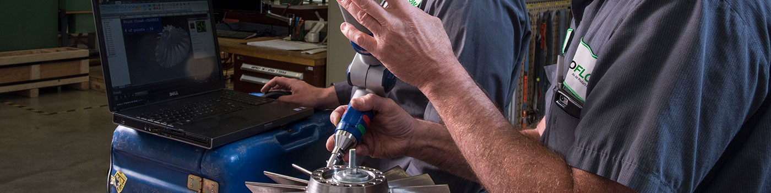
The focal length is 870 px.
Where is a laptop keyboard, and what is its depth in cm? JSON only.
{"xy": [202, 109], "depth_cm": 197.8}
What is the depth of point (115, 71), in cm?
199.0
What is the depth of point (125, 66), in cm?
200.5
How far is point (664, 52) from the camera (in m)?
1.44
